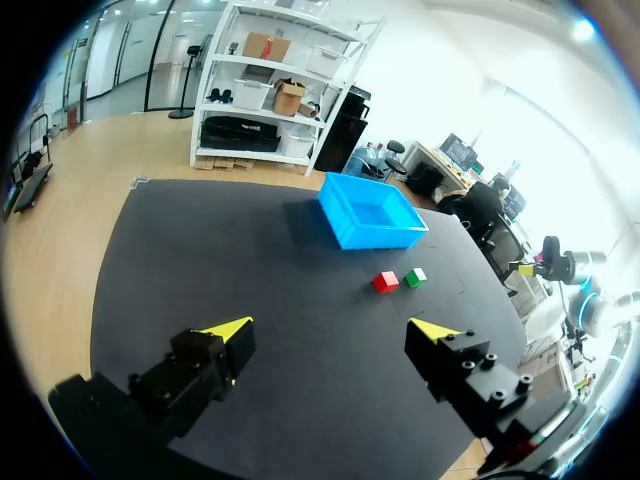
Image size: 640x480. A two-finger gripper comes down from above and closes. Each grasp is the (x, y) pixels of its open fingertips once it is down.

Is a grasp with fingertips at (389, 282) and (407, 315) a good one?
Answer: No

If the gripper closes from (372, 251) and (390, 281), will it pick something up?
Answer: No

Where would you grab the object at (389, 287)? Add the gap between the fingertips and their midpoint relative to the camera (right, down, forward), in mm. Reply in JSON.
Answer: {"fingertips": [[372, 272], [394, 296]], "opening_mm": 61, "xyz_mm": [101, 74, 379]}

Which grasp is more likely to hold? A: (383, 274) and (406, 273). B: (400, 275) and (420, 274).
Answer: B

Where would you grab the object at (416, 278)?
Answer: [[402, 266], [418, 296]]

